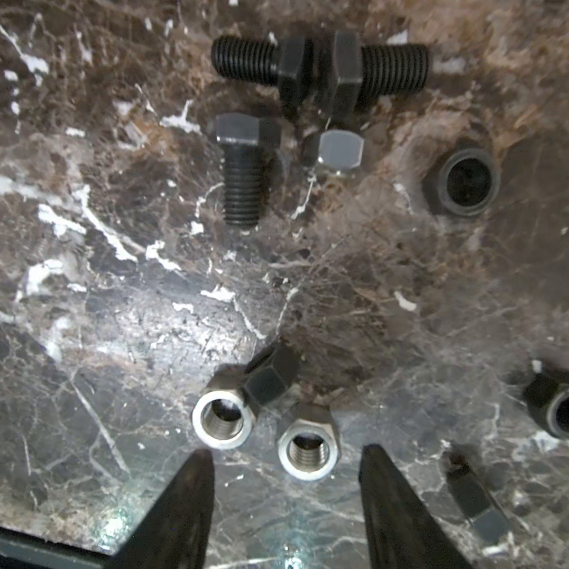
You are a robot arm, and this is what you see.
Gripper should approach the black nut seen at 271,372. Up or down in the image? up
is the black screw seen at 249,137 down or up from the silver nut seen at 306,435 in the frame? up
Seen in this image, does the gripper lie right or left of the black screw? right
